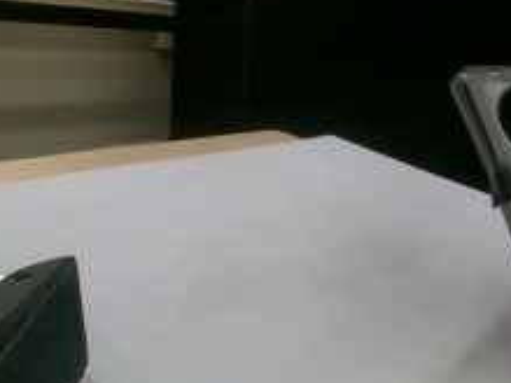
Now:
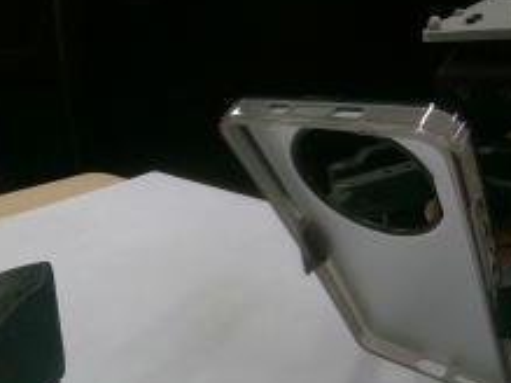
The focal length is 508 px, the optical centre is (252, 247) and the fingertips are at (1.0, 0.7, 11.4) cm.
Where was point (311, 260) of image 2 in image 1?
[499, 197]
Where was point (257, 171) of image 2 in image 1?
[470, 120]
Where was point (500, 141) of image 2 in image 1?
out of view
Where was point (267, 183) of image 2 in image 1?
[476, 130]
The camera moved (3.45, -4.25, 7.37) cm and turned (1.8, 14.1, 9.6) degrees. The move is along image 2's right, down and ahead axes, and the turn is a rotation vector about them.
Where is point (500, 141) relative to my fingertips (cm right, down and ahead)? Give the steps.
Same point in image 1: out of view, so can't triangulate
Depth by eye: about 23.4 cm
Right of the camera = (x - centre x) * depth / focal length = (500 - 252) * 23.4 / 508 = 11.4 cm
Down from the camera = (y - centre y) * depth / focal length = (141 - 247) * 23.4 / 508 = -4.9 cm
Offset = (right, down, depth) - fingertips = (11.4, -4.9, 23.4) - (1.0, 0.7, 11.4) = (10.4, -5.6, 12.0) cm
Between the fingers? no
